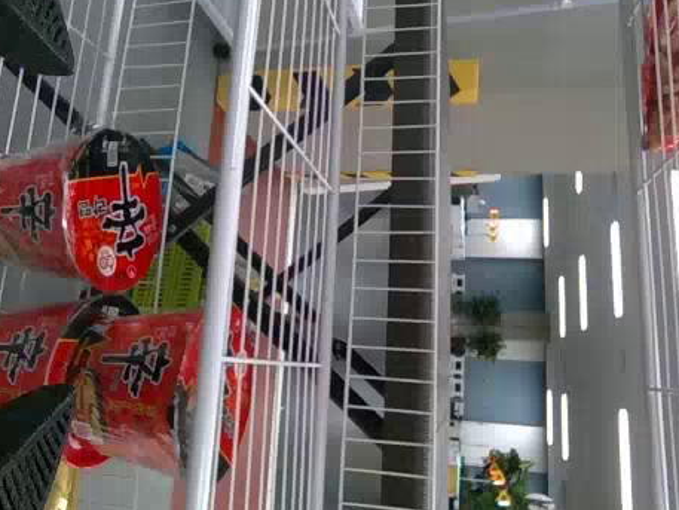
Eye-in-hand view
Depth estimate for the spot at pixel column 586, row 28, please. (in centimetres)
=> 159.4 cm
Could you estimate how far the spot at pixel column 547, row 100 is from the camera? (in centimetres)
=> 164.3 cm
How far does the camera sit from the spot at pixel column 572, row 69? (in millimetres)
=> 1579 mm
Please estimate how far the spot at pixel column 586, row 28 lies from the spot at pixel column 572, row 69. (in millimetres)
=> 126 mm
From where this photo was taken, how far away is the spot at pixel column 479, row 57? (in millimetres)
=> 1648 mm
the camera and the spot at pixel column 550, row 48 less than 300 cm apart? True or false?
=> true
